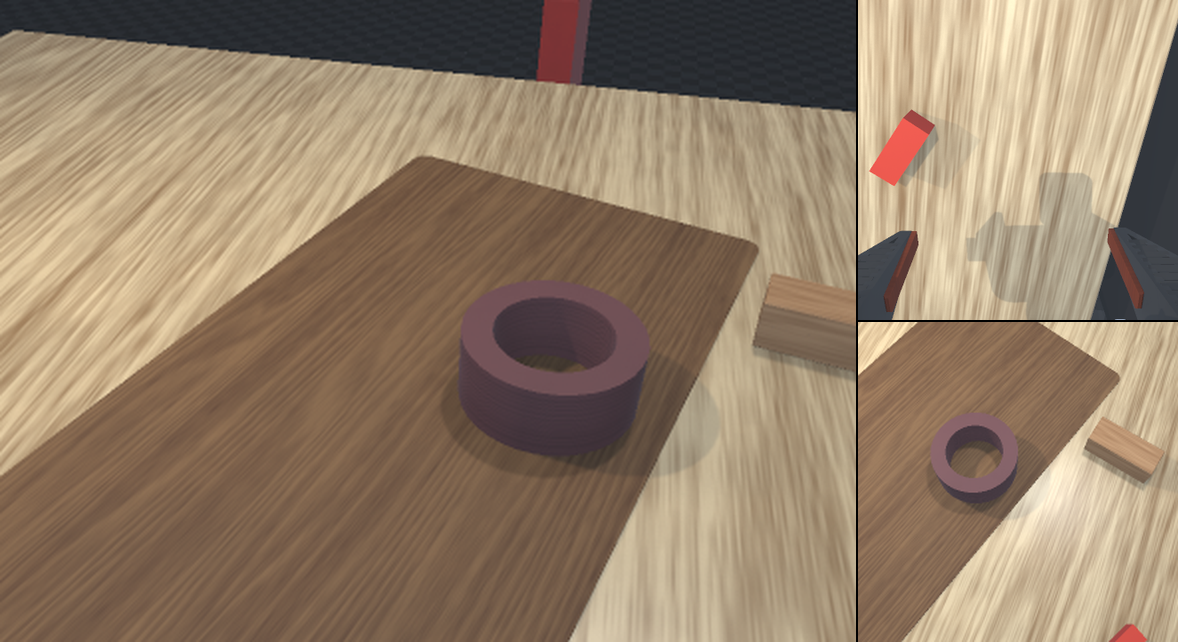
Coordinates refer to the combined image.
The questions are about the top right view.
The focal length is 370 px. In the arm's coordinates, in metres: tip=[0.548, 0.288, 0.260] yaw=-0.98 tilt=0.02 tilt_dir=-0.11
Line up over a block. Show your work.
Block: at (901, 148)
Spot straight below the gripper: (1008, 101)
Offset right in the image ≈ -0.084 m
Offset up in the image ≈ -0.029 m
Image right, in the arm's axes = (cos(yaw), sin(yaw)) = (cos(-0.98), sin(-0.98)) = (0.557, -0.830)
Image up, in the arm's axes = (-sin(yaw), cos(yaw)) = (0.830, 0.557)
Move = offset right × image right + offset up × image up = -0.084 × (0.557, -0.830) + (-0.029) × (0.830, 0.557) = (-0.071, 0.054) m
Goal = tip + move = (0.548, 0.288) + (-0.071, 0.054) = (0.477, 0.342) m
Length of the move = √((-0.071)² + 0.054²) = 0.089 m
Lined up before moving (within 0.02 m)? 0.089 ≥ 0.02, so no
